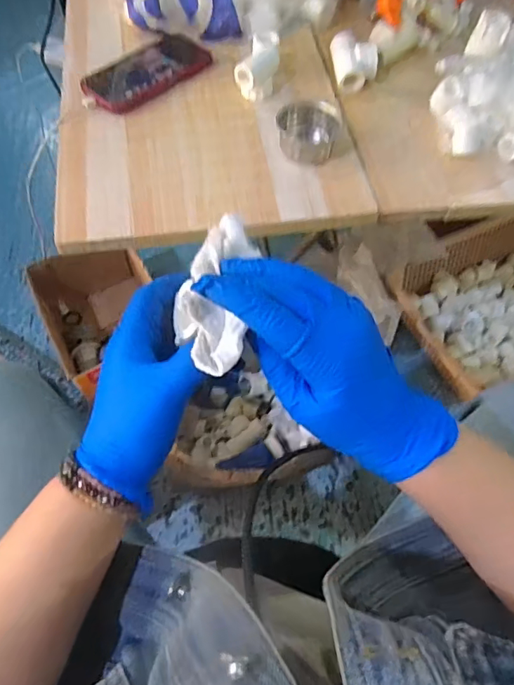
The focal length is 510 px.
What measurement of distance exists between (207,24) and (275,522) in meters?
0.75

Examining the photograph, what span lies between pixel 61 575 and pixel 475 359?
86.9 centimetres

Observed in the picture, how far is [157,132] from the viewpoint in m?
0.62

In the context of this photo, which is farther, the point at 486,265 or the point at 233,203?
the point at 486,265

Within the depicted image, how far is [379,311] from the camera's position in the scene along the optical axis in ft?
2.71

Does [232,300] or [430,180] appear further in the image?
[430,180]

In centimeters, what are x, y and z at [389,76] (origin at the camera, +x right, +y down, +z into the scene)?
(18.0, -36.1, 69.9)

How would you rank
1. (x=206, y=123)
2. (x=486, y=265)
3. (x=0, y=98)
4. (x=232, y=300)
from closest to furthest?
(x=232, y=300)
(x=206, y=123)
(x=486, y=265)
(x=0, y=98)

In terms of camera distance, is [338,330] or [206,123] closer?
[338,330]

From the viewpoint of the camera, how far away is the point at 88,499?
278mm

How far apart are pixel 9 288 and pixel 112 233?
0.67 metres

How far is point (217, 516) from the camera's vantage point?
847 mm

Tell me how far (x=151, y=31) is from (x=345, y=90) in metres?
0.29

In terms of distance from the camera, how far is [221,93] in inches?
26.15

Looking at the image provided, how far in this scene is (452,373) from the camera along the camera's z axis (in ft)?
2.83

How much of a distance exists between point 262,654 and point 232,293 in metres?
0.15

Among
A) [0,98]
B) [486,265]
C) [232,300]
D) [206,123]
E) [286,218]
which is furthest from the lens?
[0,98]

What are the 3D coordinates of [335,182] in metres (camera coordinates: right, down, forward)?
(0.091, -0.185, 0.594)

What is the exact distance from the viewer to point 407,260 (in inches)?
36.46

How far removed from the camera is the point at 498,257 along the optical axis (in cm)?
112.0

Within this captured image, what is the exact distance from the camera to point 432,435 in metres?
0.29

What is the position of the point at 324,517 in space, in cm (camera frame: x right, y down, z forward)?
(11.2, 29.0, 85.1)

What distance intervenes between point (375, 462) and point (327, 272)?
683 millimetres
